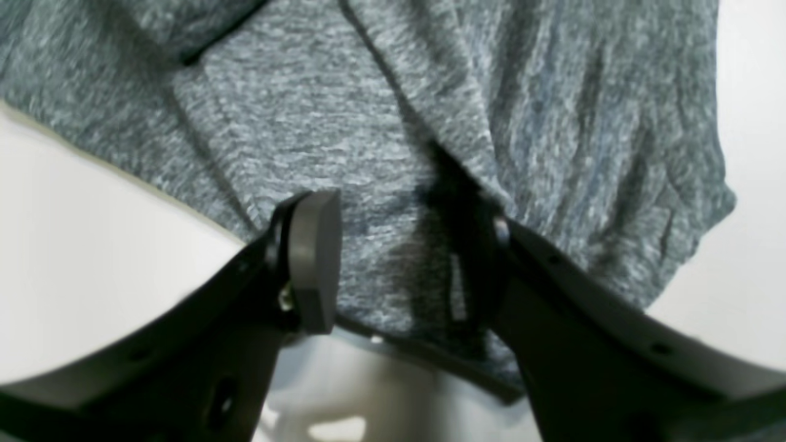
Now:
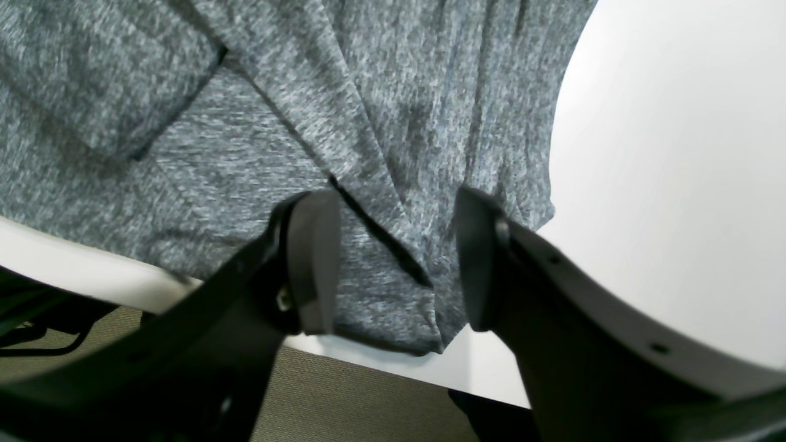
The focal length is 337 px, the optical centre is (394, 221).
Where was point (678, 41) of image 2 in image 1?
out of view
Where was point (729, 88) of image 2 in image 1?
out of view
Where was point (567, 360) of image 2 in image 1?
on the gripper
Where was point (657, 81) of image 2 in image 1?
out of view
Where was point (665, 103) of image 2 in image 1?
out of view
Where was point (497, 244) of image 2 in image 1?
on the gripper
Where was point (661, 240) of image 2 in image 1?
out of view
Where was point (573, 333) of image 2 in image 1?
on the gripper
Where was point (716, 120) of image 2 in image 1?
out of view
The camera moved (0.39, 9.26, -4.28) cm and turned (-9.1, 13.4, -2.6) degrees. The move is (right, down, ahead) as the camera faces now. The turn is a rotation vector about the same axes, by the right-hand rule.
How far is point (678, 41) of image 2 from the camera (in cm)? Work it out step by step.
Same point in image 1: out of view, so can't triangulate
Depth by eye ~ 19.7 cm
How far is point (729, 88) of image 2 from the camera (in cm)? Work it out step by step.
Same point in image 1: out of view, so can't triangulate
Depth by eye ~ 21.4 cm
